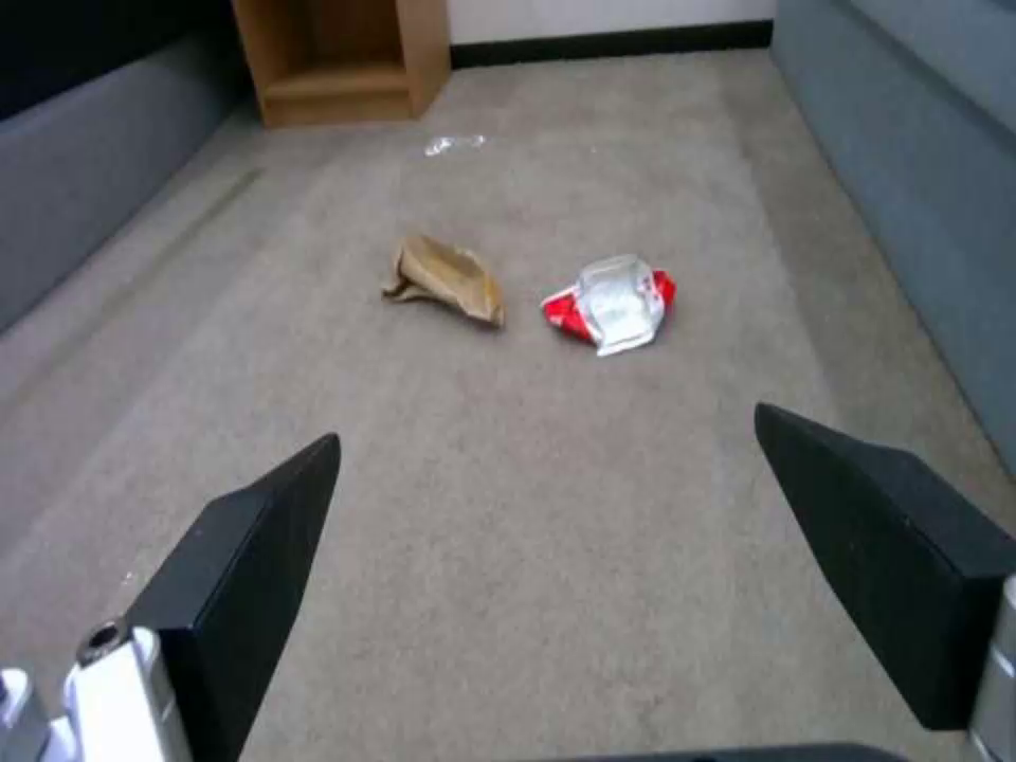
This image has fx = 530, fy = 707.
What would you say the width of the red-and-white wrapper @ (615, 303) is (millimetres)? 103 millimetres
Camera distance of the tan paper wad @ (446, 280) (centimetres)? 65.5 centimetres
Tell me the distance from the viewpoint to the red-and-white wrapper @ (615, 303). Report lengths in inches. 23.9 inches
